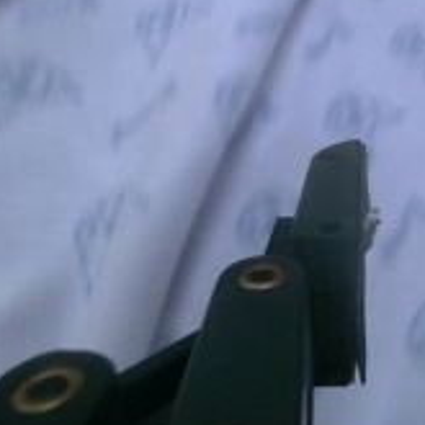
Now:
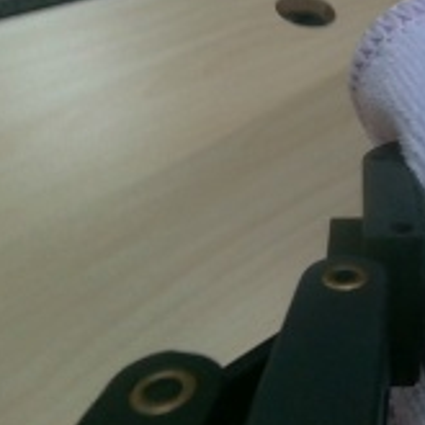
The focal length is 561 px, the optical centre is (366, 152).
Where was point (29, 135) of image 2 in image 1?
out of view
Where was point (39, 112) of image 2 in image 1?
out of view
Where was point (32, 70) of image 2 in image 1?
out of view
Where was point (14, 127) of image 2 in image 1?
out of view
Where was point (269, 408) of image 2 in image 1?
on the gripper
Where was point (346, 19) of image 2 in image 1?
out of view
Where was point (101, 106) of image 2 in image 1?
out of view
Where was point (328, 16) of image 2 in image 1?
out of view
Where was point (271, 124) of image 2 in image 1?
out of view
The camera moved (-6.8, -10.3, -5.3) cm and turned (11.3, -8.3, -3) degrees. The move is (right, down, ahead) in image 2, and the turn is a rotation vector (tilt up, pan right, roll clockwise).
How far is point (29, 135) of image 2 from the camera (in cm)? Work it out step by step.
Match in image 1: out of view, so can't triangulate
Depth by eye ~ 30.5 cm
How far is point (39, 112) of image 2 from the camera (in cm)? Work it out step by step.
Match in image 1: out of view, so can't triangulate
Depth by eye ~ 31.8 cm
